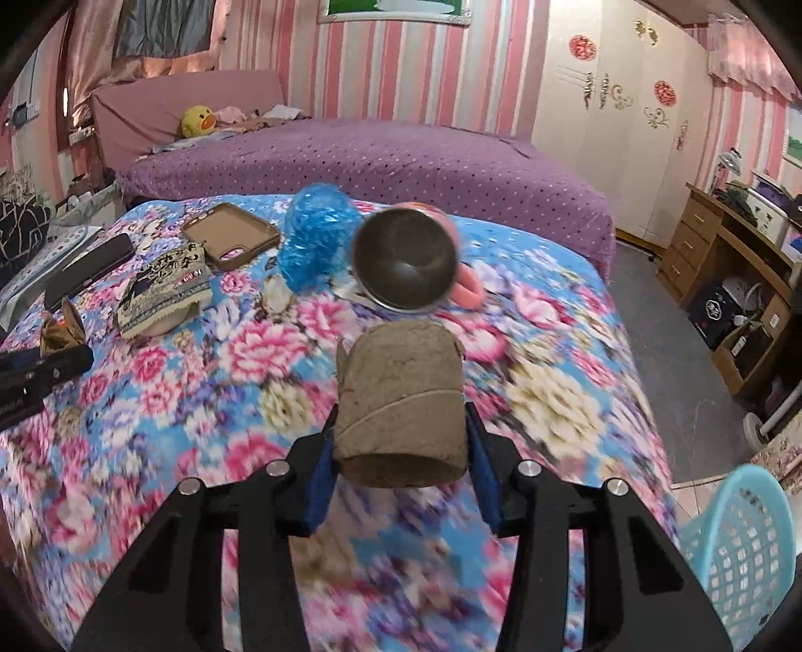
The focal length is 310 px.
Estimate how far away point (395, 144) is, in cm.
90.1
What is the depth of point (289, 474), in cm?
7.1
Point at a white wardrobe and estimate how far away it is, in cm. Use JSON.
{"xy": [630, 157], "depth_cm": 155.6}
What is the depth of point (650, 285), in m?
1.473
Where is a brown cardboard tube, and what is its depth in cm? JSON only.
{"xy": [399, 431], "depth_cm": 8.9}
